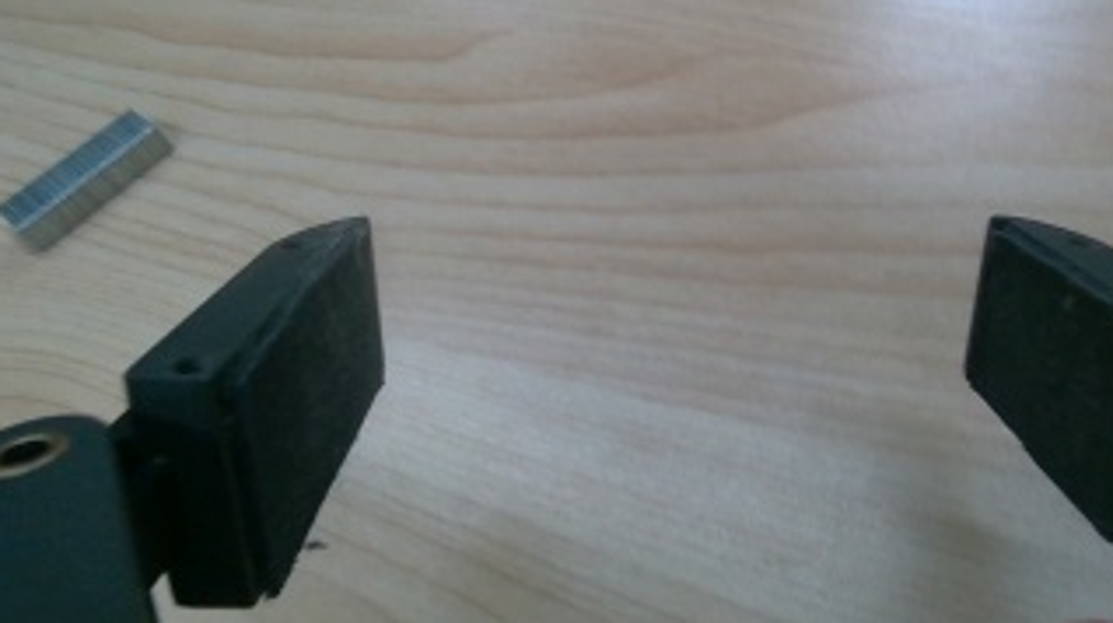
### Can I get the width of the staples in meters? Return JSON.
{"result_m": 0.014}

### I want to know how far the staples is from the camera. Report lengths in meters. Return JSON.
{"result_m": 0.172}

